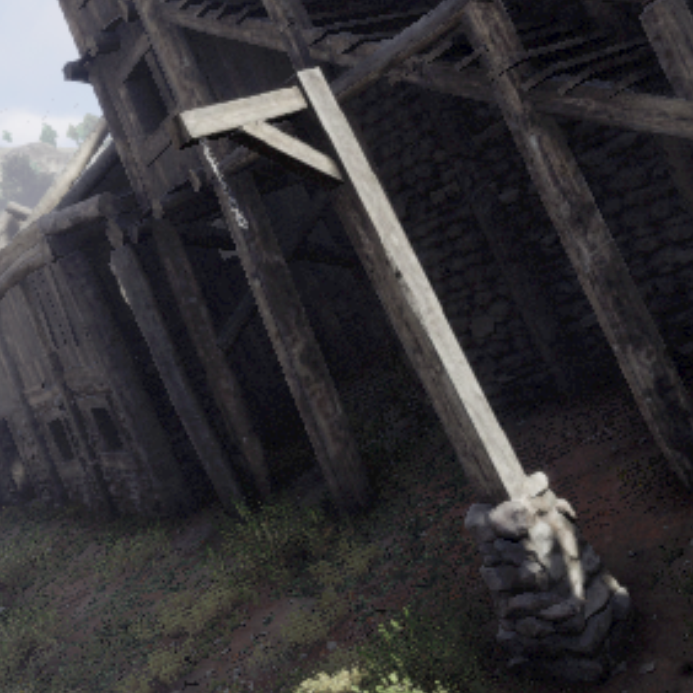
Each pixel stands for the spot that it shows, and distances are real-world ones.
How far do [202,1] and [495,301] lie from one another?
5.78m

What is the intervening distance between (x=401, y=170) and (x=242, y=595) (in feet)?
19.7

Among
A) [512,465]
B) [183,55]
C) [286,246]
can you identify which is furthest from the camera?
[286,246]

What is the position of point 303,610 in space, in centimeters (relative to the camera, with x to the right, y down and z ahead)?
(-50, 275, 918)

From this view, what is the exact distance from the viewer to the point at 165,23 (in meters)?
10.3

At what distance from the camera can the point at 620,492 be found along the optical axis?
26.8 feet

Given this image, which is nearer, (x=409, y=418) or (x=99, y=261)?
(x=409, y=418)

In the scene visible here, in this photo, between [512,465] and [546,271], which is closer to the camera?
[512,465]

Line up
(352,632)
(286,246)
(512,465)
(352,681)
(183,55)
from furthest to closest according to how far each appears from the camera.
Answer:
(286,246) > (183,55) > (352,632) > (352,681) > (512,465)

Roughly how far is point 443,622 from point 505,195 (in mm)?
5266

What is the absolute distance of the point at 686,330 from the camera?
9572mm

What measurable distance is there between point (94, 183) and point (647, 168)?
10361mm

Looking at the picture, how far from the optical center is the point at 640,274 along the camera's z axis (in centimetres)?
965

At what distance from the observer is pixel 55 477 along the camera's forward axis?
59.2 feet

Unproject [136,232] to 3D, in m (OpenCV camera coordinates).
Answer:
(-3.36, -1.86, 12.21)

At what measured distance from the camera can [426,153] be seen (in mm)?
10886

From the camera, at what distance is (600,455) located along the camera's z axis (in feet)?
30.2

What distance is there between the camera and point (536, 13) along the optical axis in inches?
356

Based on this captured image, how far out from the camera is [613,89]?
6.56 meters

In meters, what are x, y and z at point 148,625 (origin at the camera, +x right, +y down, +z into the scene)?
(-2.48, 3.33, 10.42)

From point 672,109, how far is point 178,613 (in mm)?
8031

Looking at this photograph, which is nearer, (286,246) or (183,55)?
(183,55)

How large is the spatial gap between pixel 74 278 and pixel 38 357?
3527 millimetres
